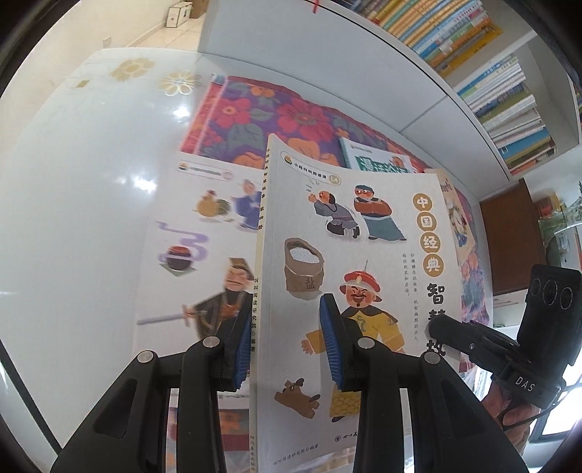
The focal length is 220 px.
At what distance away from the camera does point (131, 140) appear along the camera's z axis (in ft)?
0.696

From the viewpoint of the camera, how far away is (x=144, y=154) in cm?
21.5

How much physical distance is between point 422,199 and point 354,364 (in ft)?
0.520

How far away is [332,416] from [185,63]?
512mm

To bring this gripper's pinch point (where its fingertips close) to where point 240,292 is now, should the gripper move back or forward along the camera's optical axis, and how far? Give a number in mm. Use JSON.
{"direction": "forward", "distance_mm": 54}

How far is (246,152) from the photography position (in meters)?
0.256

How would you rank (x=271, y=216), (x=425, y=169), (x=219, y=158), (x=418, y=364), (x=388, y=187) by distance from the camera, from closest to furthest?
1. (x=418, y=364)
2. (x=271, y=216)
3. (x=388, y=187)
4. (x=219, y=158)
5. (x=425, y=169)

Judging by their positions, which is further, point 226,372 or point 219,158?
point 219,158

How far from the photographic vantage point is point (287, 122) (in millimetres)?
292

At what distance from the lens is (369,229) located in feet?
0.542

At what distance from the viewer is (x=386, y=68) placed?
30.9 cm

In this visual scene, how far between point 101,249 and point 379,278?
26.2cm

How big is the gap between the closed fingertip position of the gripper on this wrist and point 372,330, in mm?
63

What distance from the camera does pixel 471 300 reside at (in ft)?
1.306

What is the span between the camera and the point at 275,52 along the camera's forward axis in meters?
0.310

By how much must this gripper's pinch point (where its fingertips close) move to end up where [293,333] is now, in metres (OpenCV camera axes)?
(0.003, 0.015, -0.012)

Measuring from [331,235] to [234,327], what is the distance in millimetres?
92

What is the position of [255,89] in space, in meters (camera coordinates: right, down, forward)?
(-0.054, -0.248, 0.297)

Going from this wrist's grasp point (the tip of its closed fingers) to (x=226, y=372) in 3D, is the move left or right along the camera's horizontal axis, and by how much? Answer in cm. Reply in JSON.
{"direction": "left", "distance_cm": 2.1}

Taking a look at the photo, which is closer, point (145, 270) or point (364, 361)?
point (364, 361)

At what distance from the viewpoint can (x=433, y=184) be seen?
172 mm

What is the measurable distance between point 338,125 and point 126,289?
39.0cm

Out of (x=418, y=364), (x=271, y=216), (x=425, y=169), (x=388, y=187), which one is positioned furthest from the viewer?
(x=425, y=169)

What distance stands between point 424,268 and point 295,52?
418 millimetres

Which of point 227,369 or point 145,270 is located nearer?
point 227,369

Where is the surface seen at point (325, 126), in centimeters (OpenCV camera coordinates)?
(5.9, -18.6, 32.2)

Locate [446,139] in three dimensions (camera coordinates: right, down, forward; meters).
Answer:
(0.425, -0.278, 0.442)
